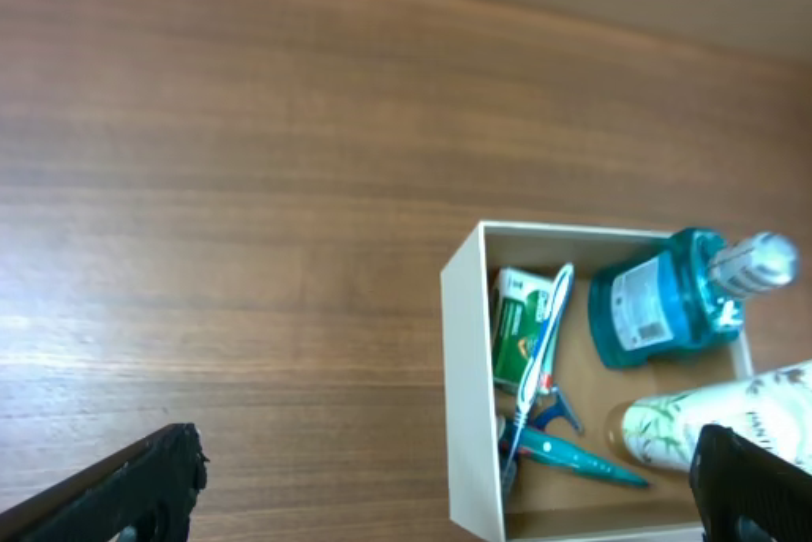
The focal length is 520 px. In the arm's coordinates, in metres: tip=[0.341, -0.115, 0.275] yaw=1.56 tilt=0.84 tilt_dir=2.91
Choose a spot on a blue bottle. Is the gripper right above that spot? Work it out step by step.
Blue bottle: at (667, 297)
Spot straight below the gripper: (347, 455)
Error right in the picture ≈ 0.194 m
Error up in the picture ≈ 0.099 m
Picture right, in the arm's axes = (cos(yaw), sin(yaw)) = (cos(1.56), sin(1.56)) = (0.011, 1.000)
Picture up, in the arm's axes = (-sin(yaw), cos(yaw)) = (-1.000, 0.011)
Move = error right × picture right + error up × picture up = 0.194 × (0.011, 1.000) + 0.099 × (-1.000, 0.011) = (-0.097, 0.195) m
Target = tip + move = (0.341, -0.115) + (-0.097, 0.195) = (0.244, 0.080) m
Length of the move = √((-0.097)² + 0.195²) = 0.218 m
Lined up (within 0.02 m)? 0.218 ≥ 0.02, so no
